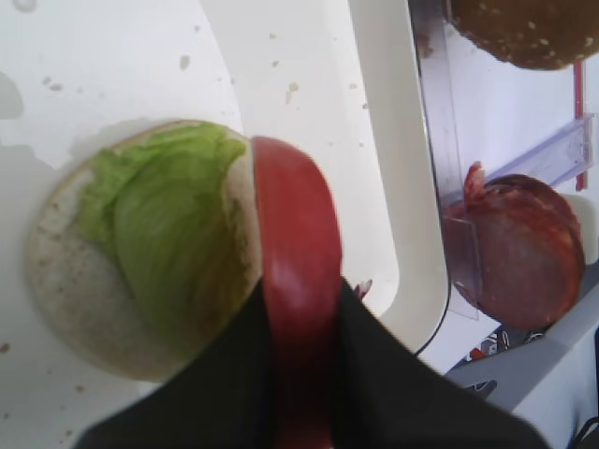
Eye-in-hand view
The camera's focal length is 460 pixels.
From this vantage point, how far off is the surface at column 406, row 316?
about 23.3 centimetres
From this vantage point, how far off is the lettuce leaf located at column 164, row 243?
about 13.0 centimetres
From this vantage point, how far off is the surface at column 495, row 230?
about 21.1 centimetres
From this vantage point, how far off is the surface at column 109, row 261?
about 14.0 centimetres
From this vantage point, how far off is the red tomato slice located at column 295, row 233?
about 9.7 centimetres
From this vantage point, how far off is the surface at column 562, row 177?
about 30.8 centimetres
